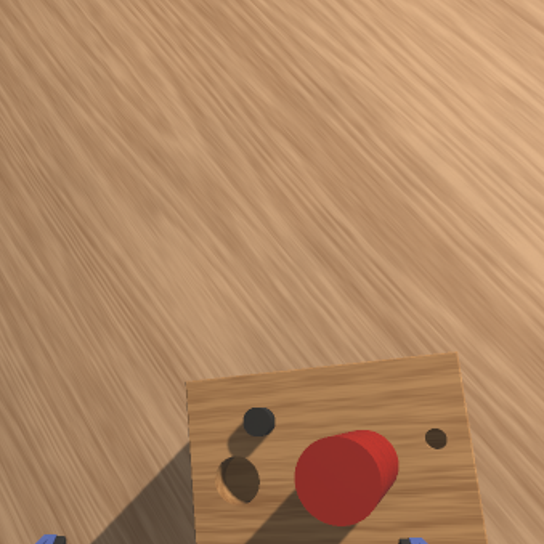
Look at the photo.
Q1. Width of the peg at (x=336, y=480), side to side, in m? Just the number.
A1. 0.023

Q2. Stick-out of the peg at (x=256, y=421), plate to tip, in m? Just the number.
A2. 0.007

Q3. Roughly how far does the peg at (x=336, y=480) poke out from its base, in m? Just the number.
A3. 0.054

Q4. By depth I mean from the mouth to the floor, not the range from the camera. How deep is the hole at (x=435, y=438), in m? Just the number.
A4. 0.005

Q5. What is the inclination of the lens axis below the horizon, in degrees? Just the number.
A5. 68

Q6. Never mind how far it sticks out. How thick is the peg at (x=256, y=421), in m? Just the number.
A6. 0.011

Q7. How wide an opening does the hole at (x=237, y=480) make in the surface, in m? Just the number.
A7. 0.018

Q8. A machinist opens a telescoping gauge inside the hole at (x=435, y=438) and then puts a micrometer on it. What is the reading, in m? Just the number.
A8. 0.007

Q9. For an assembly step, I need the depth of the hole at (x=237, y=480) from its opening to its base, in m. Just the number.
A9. 0.011

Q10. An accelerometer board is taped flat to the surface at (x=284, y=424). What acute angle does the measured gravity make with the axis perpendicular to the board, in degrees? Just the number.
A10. 0

